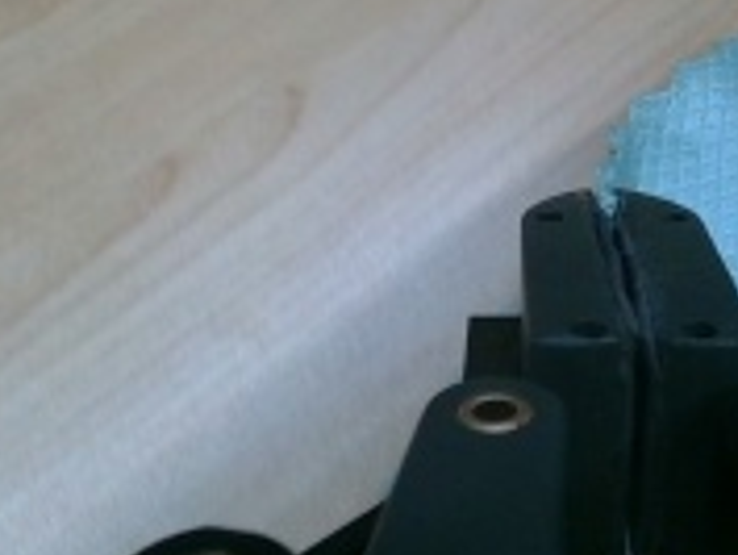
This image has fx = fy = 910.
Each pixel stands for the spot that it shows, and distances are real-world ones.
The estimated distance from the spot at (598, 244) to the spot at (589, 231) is 0.3 centimeters.
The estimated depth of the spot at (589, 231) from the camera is 9.7 centimeters.
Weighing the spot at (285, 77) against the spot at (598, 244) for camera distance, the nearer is the spot at (598, 244).
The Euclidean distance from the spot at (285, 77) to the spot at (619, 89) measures 8.1 centimeters.
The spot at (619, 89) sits 21.8 centimeters from the camera.
